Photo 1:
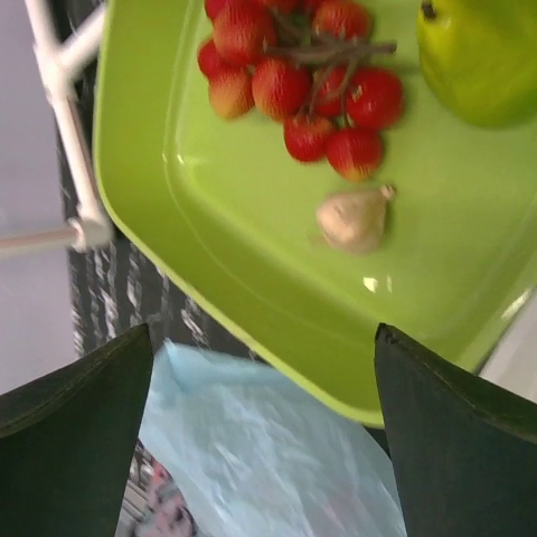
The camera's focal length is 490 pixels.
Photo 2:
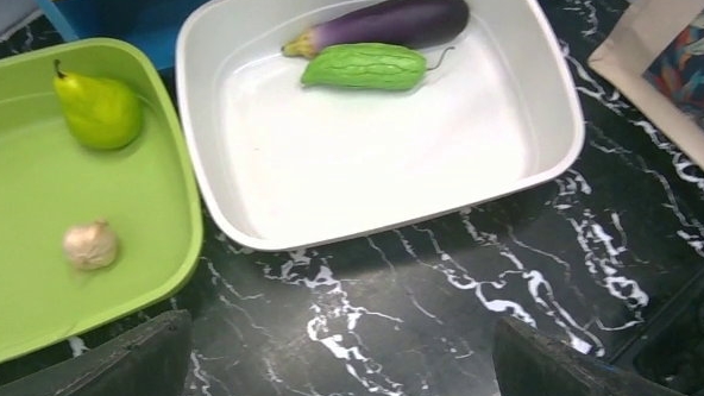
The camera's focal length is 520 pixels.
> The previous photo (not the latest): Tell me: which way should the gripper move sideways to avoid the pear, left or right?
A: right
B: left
B: left
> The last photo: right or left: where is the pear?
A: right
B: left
B: left
